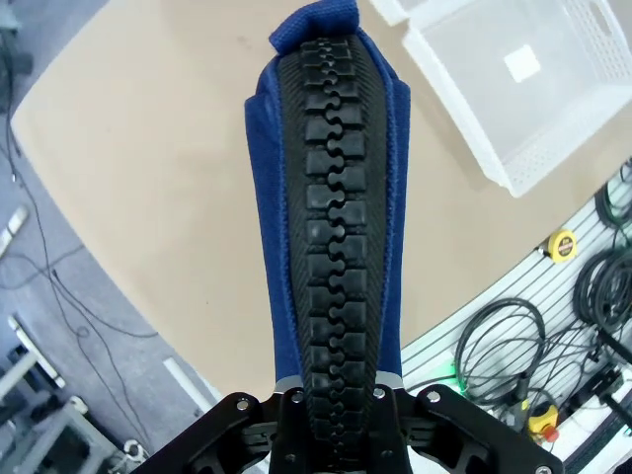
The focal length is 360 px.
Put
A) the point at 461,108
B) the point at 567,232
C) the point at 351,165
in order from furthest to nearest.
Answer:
the point at 567,232 → the point at 461,108 → the point at 351,165

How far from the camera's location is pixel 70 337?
143.1 cm

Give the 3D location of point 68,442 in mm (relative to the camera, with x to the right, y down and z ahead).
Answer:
(-1359, 1111, 1405)

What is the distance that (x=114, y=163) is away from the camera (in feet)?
1.252

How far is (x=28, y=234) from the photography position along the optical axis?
4.230 feet

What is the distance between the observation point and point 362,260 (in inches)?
3.03

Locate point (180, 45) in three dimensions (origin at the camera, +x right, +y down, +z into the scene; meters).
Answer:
(-0.154, -0.224, 0.347)

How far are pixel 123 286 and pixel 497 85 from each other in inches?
21.21

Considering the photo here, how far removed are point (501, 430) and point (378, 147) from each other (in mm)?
89

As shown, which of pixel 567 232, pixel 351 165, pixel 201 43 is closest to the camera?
pixel 351 165

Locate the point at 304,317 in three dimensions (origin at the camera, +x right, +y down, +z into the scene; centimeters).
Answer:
(-0.2, 1.7, 8.1)

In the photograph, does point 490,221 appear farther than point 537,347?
No

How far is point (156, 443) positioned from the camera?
5.343 feet

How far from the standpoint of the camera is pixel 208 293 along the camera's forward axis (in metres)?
0.432

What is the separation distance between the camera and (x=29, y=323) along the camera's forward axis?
1.415 meters

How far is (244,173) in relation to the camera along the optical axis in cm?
39.2

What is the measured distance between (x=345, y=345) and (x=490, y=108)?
0.400m

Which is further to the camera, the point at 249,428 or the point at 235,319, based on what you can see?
the point at 235,319

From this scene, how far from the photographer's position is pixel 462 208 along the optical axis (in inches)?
16.17

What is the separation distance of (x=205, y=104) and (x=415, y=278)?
0.325 meters

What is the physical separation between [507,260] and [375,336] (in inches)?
16.70

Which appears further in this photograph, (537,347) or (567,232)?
(537,347)

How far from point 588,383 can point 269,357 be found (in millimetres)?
834
